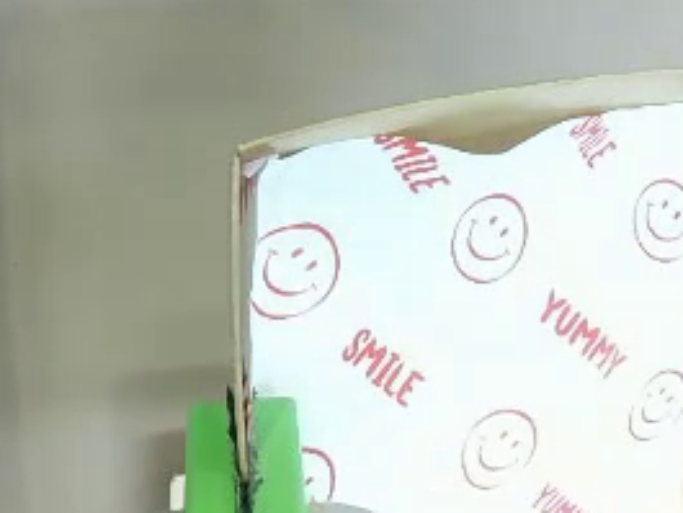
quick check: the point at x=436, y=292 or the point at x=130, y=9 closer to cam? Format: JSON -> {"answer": "point at x=436, y=292"}
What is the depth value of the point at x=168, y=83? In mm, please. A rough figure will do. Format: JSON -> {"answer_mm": 323}
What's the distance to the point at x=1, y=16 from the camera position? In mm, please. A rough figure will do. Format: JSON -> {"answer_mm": 302}
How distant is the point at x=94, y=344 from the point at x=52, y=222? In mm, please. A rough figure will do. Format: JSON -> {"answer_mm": 49}
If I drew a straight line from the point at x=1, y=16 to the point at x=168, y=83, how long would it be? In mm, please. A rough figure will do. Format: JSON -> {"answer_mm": 65}
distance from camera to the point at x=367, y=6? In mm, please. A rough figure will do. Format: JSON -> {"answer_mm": 335}
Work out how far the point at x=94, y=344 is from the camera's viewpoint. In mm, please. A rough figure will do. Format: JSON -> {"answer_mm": 339}
